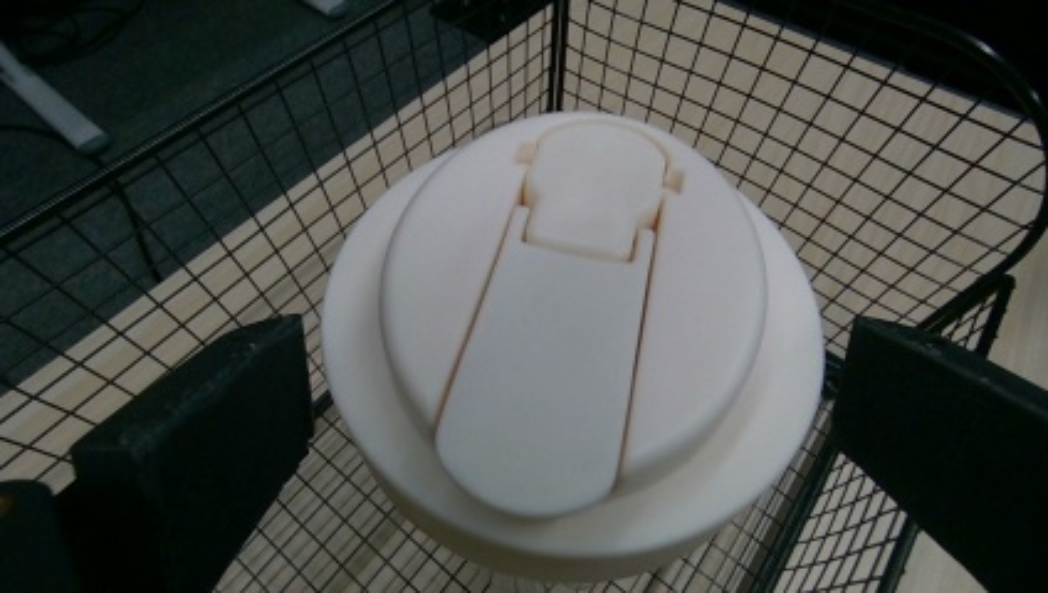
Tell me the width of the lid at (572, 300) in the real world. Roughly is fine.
About 6 centimeters
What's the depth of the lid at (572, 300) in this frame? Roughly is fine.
About 7 centimeters
